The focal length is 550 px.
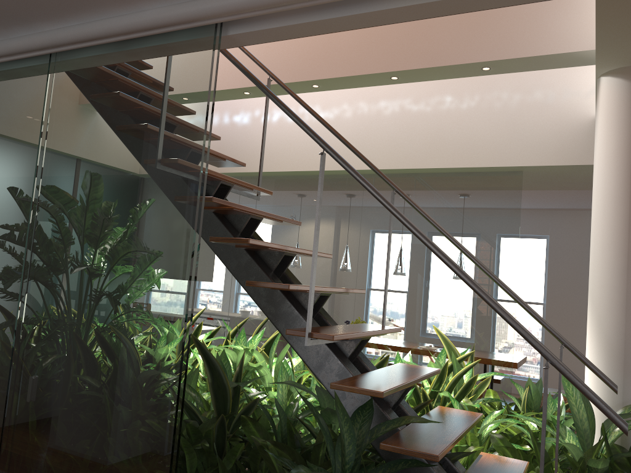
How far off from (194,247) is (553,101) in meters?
2.81

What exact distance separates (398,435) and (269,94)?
1367 mm

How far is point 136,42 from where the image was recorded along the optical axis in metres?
2.21

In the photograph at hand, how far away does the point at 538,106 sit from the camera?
3.70 meters

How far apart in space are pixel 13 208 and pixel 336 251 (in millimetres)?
2515

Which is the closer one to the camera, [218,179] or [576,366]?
[218,179]

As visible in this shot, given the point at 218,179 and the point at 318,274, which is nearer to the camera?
the point at 218,179

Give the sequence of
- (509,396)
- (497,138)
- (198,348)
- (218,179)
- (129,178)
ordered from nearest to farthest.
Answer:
1. (129,178)
2. (198,348)
3. (218,179)
4. (509,396)
5. (497,138)

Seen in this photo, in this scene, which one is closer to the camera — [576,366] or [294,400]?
[294,400]

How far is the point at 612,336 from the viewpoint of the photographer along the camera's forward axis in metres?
2.64

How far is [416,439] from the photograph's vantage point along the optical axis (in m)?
1.90

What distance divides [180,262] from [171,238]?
0.34 feet

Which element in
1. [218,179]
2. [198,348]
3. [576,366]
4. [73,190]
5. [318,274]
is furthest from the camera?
[576,366]

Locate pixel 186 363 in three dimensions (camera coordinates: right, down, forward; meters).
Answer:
(-0.46, 0.45, 1.96)

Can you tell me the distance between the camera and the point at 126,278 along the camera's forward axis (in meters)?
2.09

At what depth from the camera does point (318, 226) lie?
201 centimetres

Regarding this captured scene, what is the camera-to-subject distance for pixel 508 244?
383 centimetres

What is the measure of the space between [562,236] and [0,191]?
290 inches

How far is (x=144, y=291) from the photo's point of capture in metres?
2.04

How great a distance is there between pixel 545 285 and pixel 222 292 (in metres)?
5.24

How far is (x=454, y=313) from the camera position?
3950mm

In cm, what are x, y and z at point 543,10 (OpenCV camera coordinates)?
(126, -125, 302)

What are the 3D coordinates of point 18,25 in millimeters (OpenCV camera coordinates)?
(-1263, -898, 2326)
